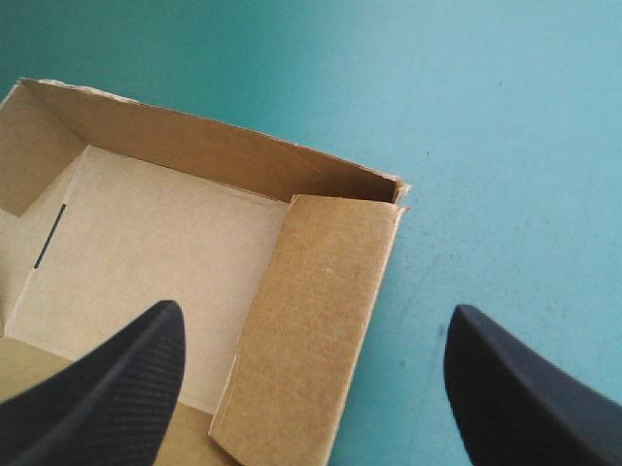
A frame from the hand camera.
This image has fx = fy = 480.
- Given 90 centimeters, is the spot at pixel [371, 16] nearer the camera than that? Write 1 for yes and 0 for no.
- 1
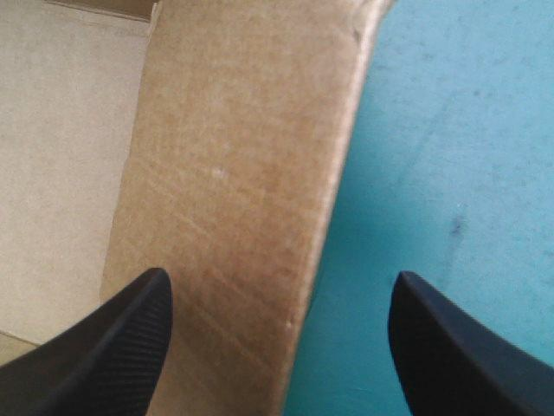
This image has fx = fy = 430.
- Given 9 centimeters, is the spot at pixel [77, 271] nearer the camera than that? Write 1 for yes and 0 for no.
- 0
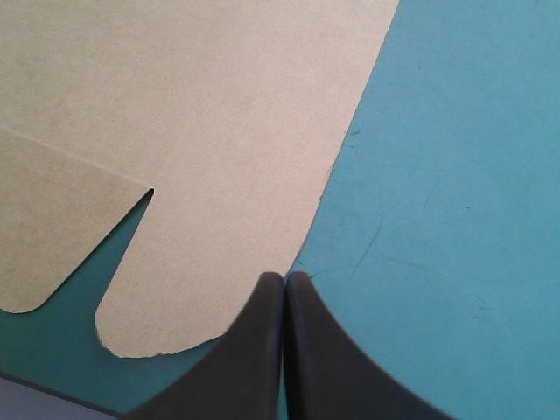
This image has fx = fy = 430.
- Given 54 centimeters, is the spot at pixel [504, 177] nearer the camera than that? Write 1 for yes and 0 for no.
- 1
